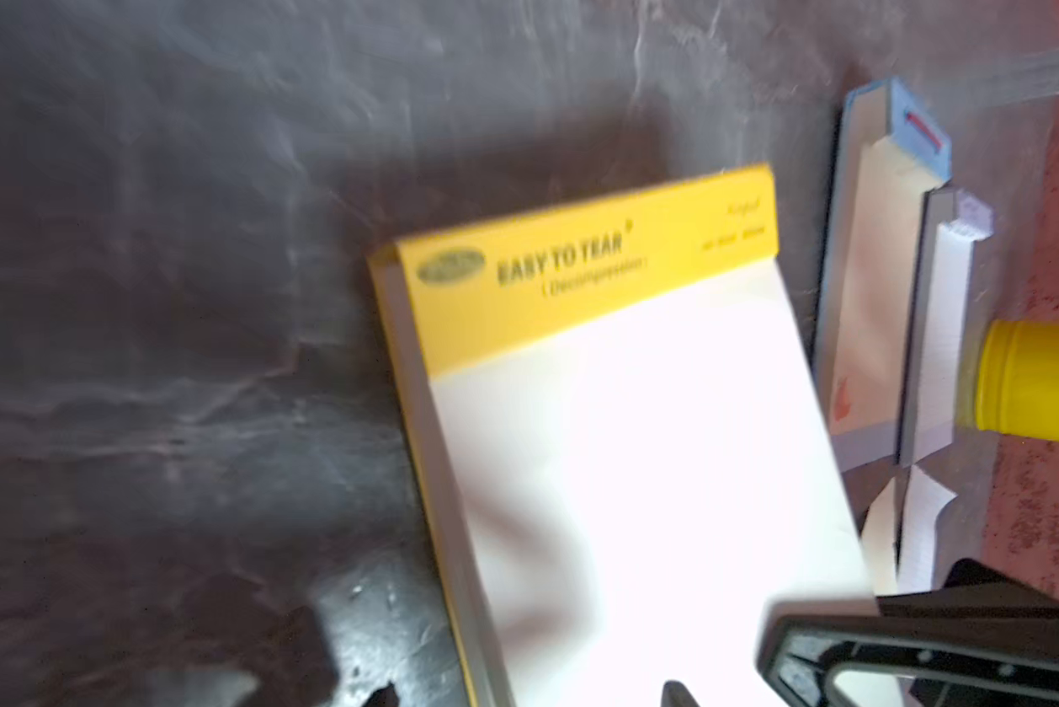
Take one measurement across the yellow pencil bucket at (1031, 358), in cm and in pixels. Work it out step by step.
True size ≈ 8.8 cm
Edge pixels: (1026, 437), (1032, 322)
Size in the image = √((1032 - 1026)² + (437 - 322)²) = 115 px
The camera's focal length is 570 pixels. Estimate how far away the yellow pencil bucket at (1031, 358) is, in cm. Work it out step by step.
Distance from the camera = focal length · true size / size in the image = 570 · 8.8 / 115 = 43.6 cm
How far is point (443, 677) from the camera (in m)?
0.117
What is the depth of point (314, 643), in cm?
9.7
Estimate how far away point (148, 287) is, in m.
0.076
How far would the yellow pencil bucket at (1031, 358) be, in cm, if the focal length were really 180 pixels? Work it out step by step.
Distance from the camera = focal length · true size / size in the image = 180 · 8.8 / 115 = 13.8 cm
